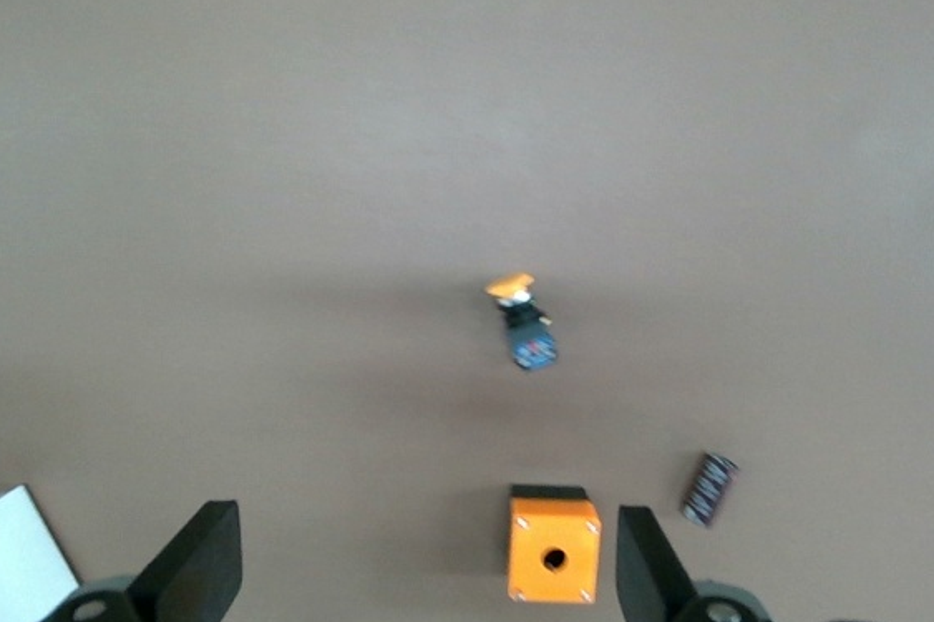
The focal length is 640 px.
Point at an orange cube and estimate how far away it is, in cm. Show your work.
Position in the image: (554, 546)
Endpoints: (551, 603), (557, 494)
Apparent size = sqrt((557 - 551)^2 + (603 - 494)^2) = 109 px
Real size ≈ 9.1 cm
Distance from the camera = focal length * real size / apparent size = 640 * 9.1 / 109 = 53.4 cm
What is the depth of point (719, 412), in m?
0.594
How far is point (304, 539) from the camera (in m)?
0.605
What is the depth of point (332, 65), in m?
0.547
